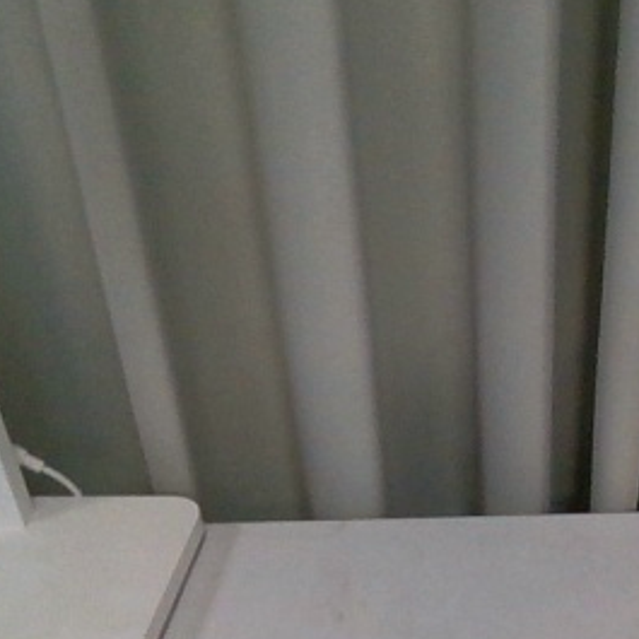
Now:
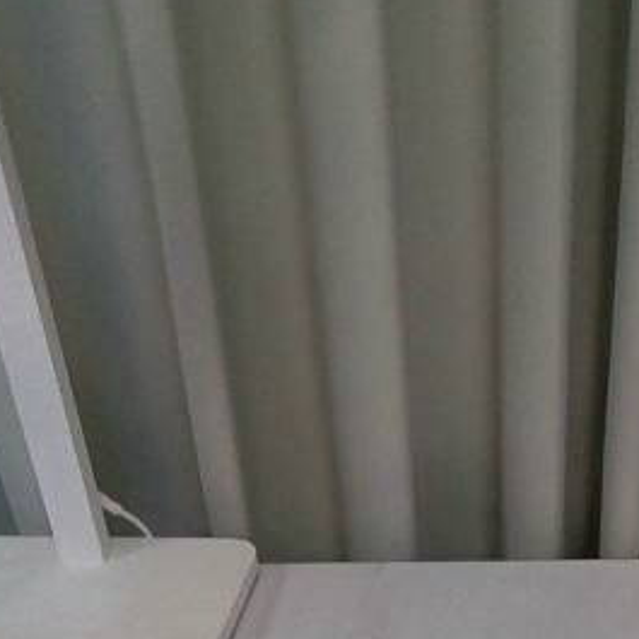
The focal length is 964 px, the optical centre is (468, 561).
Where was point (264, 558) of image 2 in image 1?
[209, 517]
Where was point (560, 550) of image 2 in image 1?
[547, 500]
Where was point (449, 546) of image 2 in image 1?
[423, 492]
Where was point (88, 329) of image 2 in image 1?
out of view
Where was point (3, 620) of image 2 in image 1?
out of view
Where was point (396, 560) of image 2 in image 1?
[361, 516]
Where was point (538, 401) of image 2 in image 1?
[521, 333]
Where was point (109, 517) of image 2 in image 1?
[28, 474]
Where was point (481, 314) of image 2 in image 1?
[453, 231]
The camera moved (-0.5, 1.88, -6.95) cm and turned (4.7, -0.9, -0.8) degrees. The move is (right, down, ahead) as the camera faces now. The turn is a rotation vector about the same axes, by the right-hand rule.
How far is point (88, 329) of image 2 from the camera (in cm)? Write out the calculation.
Match in image 1: out of view, so can't triangulate
Depth by eye ~ 58.6 cm
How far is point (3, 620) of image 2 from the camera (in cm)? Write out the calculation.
Match in image 1: out of view, so can't triangulate
Depth by eye ~ 51.9 cm
